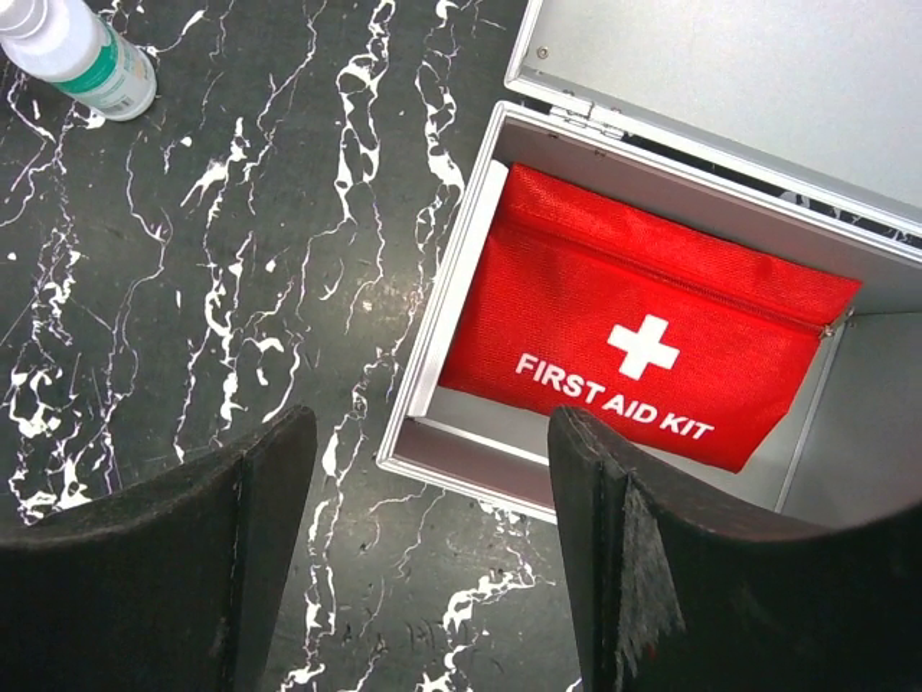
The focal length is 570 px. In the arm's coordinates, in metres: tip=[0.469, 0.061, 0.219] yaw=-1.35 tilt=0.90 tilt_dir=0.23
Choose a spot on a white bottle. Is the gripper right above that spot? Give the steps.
White bottle: at (55, 39)
Where the gripper would land: (438, 394)
Error right in the image ≈ -0.183 m
Error up in the image ≈ 0.166 m
Image right, in the arm's axes = (cos(yaw), sin(yaw)) = (cos(-1.35), sin(-1.35)) = (0.219, -0.976)
Image up, in the arm's axes = (-sin(yaw), cos(yaw)) = (0.976, 0.219)
Move = error right × image right + error up × image up = -0.183 × (0.219, -0.976) + 0.166 × (0.976, 0.219) = (0.122, 0.215) m
New position = tip + move = (0.469, 0.061) + (0.122, 0.215) = (0.591, 0.276) m
Length of the move = √(0.122² + 0.215²) = 0.247 m
Lined up (within 0.02 m)? 0.247 ≥ 0.02, so no
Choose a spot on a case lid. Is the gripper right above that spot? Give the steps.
Case lid: at (801, 90)
Where the gripper would land: (438, 394)
Error right in the image ≈ 0.156 m
Error up in the image ≈ 0.131 m
Image right, in the arm's axes = (cos(yaw), sin(yaw)) = (cos(-1.35), sin(-1.35)) = (0.219, -0.976)
Image up, in the arm's axes = (-sin(yaw), cos(yaw)) = (0.976, 0.219)
Move = error right × image right + error up × image up = 0.156 × (0.219, -0.976) + 0.131 × (0.976, 0.219) = (0.162, -0.124) m
New position = tip + move = (0.469, 0.061) + (0.162, -0.124) = (0.631, -0.063) m
Length of the move = √(0.162² + (-0.124)²) = 0.204 m
Lined up (within 0.02 m)? 0.204 ≥ 0.02, so no
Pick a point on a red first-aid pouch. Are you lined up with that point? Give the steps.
Red first-aid pouch: at (607, 309)
Where the gripper would land: (438, 394)
Error right in the image ≈ 0.088 m
Error up in the image ≈ 0.042 m
Image right, in the arm's axes = (cos(yaw), sin(yaw)) = (cos(-1.35), sin(-1.35)) = (0.219, -0.976)
Image up, in the arm's axes = (-sin(yaw), cos(yaw)) = (0.976, 0.219)
Move = error right × image right + error up × image up = 0.088 × (0.219, -0.976) + 0.042 × (0.976, 0.219) = (0.060, -0.077) m
New position = tip + move = (0.469, 0.061) + (0.060, -0.077) = (0.529, -0.016) m
Length of the move = √(0.060² + (-0.077)²) = 0.098 m
Lined up (within 0.02 m)? 0.098 ≥ 0.02, so no
